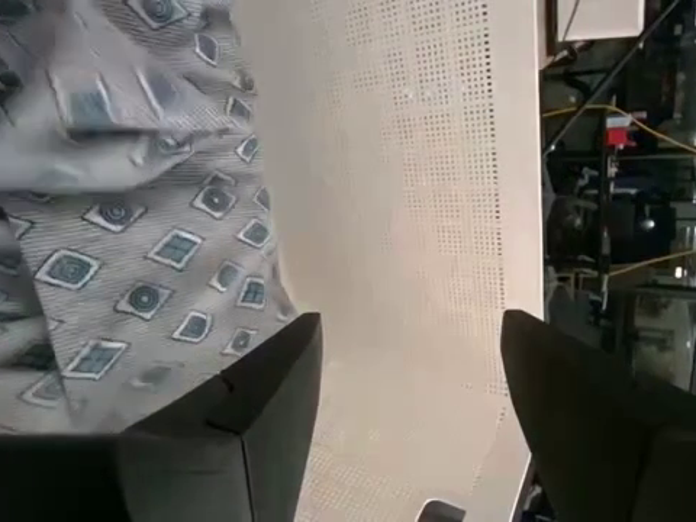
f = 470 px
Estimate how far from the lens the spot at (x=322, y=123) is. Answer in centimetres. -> Depth: 34.8 cm.
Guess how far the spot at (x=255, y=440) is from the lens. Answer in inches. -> Roughly 2.5 in.
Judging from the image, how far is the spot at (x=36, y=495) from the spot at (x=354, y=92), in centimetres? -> Approximately 32.0 cm.
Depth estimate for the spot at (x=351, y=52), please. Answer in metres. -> Somewhere near 0.316 m.
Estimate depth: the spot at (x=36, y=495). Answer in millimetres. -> Roughly 37 mm from the viewpoint.
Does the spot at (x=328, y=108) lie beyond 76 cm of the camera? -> No
